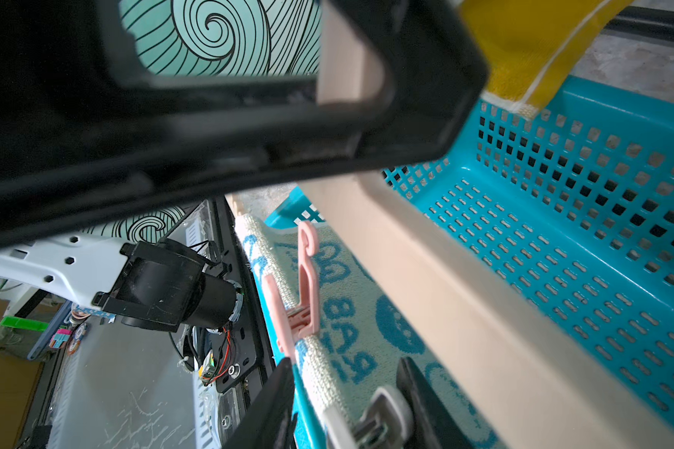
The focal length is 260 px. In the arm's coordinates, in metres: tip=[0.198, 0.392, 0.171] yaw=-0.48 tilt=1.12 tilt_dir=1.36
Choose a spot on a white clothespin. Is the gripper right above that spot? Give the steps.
White clothespin: at (380, 420)
Going straight down, the gripper lands at: (434, 394)
Gap right in the picture ≈ 0.018 m, after correcting for the viewing angle (in raw pixels, the point is left of the landing spot)
Gap up in the picture ≈ -0.013 m
Picture right, in the arm's axes = (cos(yaw), sin(yaw)) = (cos(-0.48), sin(-0.48)) = (0.887, -0.462)
Picture up, in the arm's axes = (-sin(yaw), cos(yaw)) = (0.462, 0.887)
Move = gap right × picture right + gap up × picture up = 0.018 × (0.887, -0.462) + (-0.013) × (0.462, 0.887) = (0.010, -0.020) m
Target = tip + move = (0.198, 0.392) + (0.010, -0.020) = (0.208, 0.372) m
Length of the move = √(0.010² + (-0.020)²) = 0.022 m
Lined up (within 0.02 m)? 0.022 ≥ 0.02, so no
